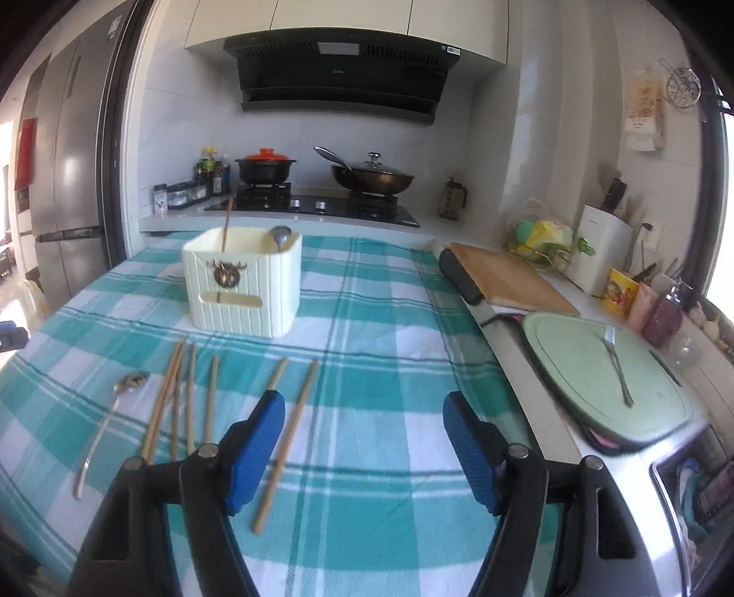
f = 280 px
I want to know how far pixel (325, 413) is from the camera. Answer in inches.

11.3 inches

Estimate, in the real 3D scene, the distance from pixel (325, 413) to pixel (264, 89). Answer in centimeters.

130.5 centimeters

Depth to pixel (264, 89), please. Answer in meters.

0.874 meters

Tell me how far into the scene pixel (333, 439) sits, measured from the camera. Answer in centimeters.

26.1 centimeters

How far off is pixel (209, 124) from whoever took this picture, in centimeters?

100.3 centimeters

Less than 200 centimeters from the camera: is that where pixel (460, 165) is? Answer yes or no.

yes

